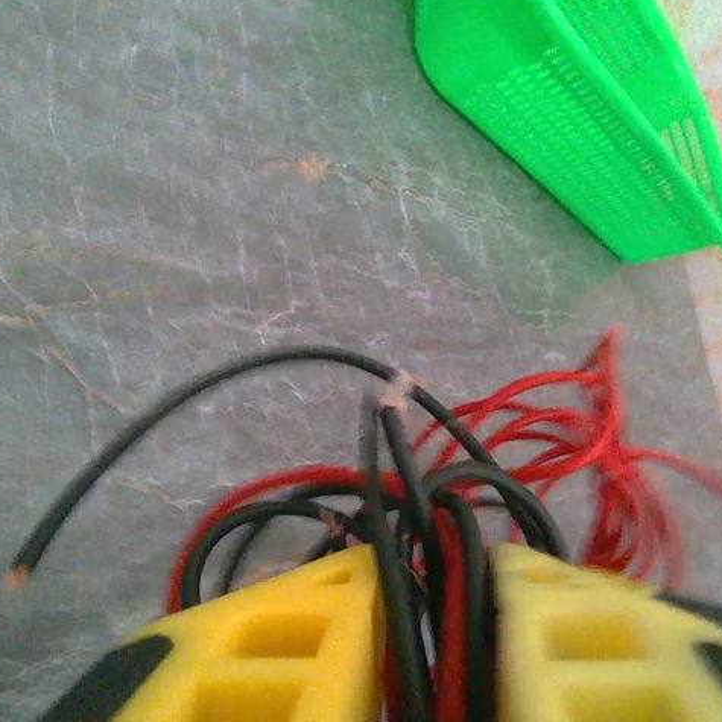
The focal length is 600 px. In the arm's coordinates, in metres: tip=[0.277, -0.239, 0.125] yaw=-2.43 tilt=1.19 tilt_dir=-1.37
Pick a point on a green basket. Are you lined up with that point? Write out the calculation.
Green basket: at (590, 114)
Going straight down, the gripper lands at: (438, 579)
Gap right in the image ≈ 0.180 m
Gap up in the image ≈ 0.292 m
Image right, in the arm's axes = (cos(yaw), sin(yaw)) = (cos(-2.43), sin(-2.43)) = (-0.757, -0.653)
Image up, in the arm's axes = (-sin(yaw), cos(yaw)) = (0.653, -0.757)
Move = gap right × image right + gap up × image up = 0.180 × (-0.757, -0.653) + 0.292 × (0.653, -0.757) = (0.054, -0.339) m
New position = tip + move = (0.277, -0.239) + (0.054, -0.339) = (0.331, -0.578) m
Distance to move = √(0.054² + (-0.339)²) = 0.343 m
Lined up (within 0.02 m)? 0.343 ≥ 0.02, so no
